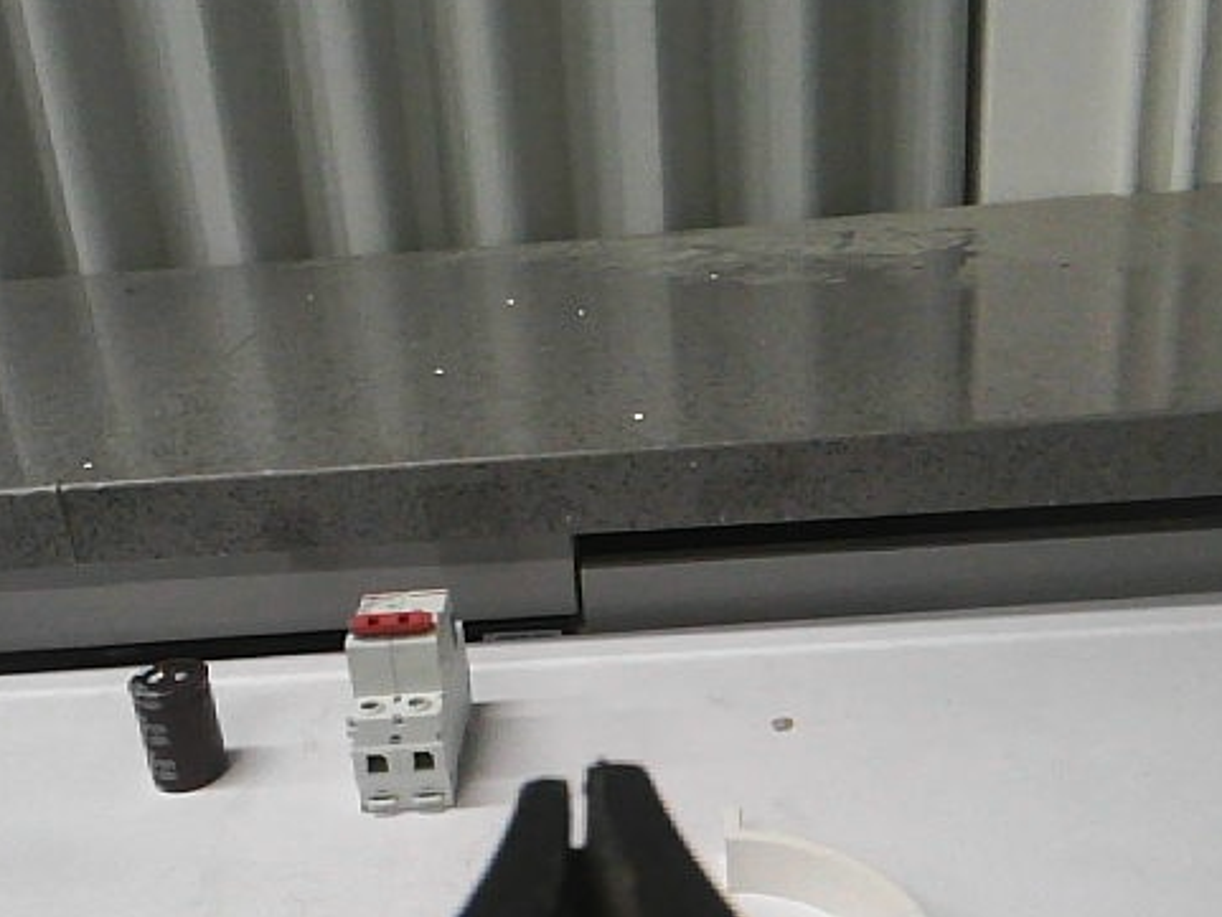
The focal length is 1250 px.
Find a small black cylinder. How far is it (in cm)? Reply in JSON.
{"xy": [171, 697], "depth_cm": 49.4}
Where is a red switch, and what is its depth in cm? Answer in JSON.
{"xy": [374, 621], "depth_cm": 47.2}
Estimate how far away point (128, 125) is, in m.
1.120
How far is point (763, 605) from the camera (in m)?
0.605
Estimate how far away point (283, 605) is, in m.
0.600
